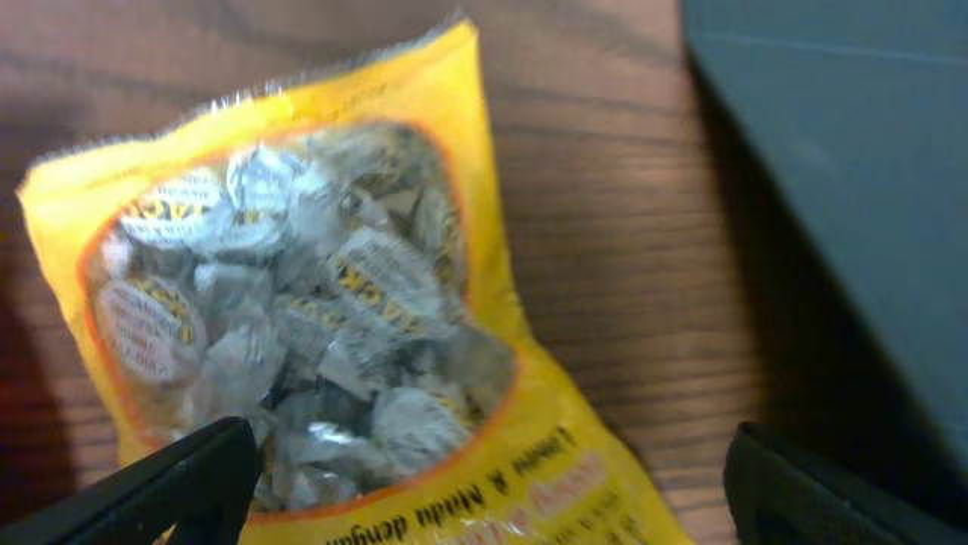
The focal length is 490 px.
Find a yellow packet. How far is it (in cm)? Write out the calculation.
Position in the image: (316, 317)
Opposite edges: (120, 455), (515, 290)
Size in the image = √((515 - 120)² + (455 - 290)²) = 428 px
Actual size ≈ 8.7 cm
Distance = focal length × actual size / size in the image = 490 × 8.7 / 428 = 10.0 cm
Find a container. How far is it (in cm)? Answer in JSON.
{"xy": [847, 152], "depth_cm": 14.1}
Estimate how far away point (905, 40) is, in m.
0.18
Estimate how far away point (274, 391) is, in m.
0.10
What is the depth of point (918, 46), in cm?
18.3
